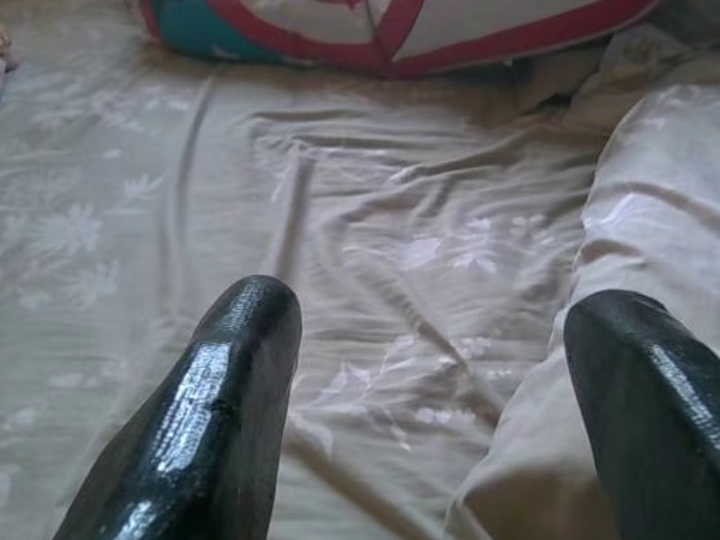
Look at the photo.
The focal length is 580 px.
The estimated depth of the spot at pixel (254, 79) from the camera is 92.7 cm.
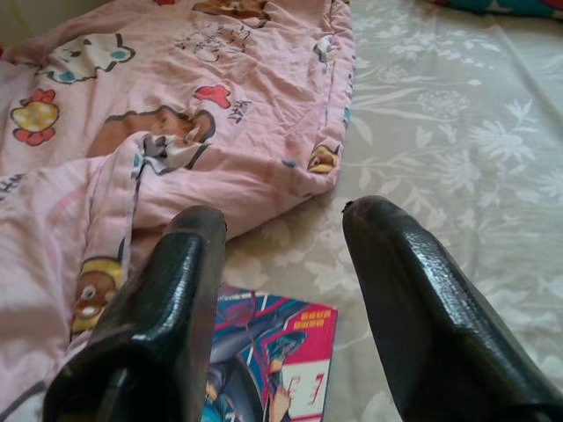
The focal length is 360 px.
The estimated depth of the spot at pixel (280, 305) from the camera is 35.0 cm.
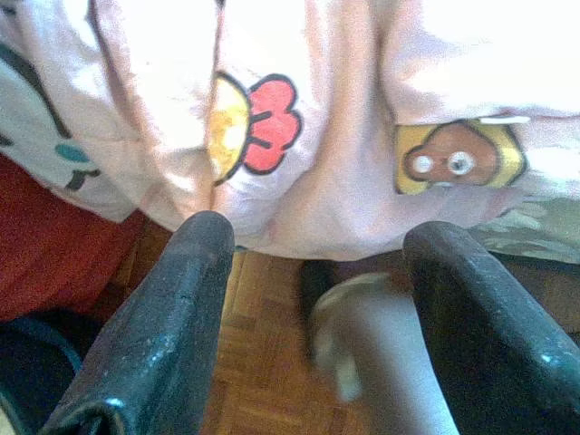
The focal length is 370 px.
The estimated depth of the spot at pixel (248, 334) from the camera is 67.2 cm.
